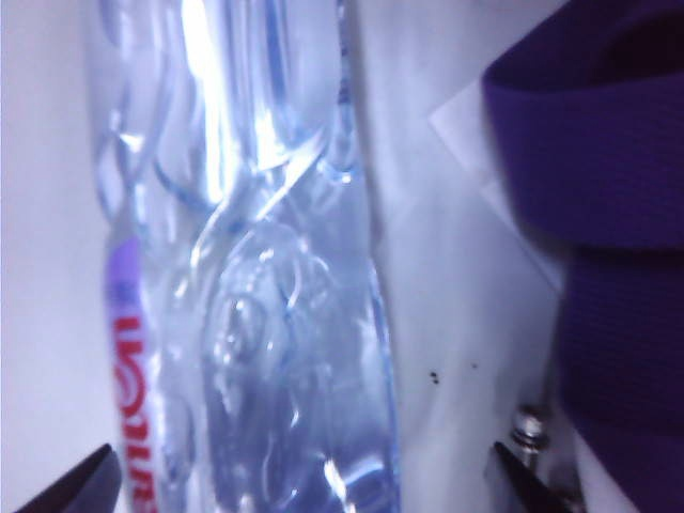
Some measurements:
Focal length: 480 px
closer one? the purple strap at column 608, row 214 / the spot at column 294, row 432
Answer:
purple strap at column 608, row 214
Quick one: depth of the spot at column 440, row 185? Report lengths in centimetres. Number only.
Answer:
13.6
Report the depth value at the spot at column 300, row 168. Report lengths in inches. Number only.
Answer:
5.4
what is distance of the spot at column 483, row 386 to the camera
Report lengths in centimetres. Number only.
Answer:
13.5
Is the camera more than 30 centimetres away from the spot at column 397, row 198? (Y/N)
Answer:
N
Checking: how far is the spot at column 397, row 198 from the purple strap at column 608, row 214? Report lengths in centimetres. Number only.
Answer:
5.5
